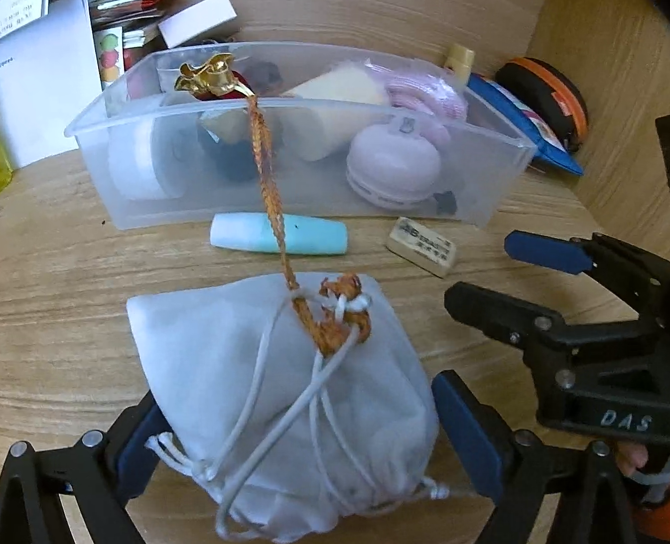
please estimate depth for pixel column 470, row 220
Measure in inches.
roughly 8.1 in

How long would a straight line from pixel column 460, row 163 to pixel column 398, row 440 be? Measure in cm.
roughly 14.7 cm

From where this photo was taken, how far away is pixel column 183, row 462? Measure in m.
roughly 0.065 m

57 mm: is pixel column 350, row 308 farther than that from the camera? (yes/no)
yes

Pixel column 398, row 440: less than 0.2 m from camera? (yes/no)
yes

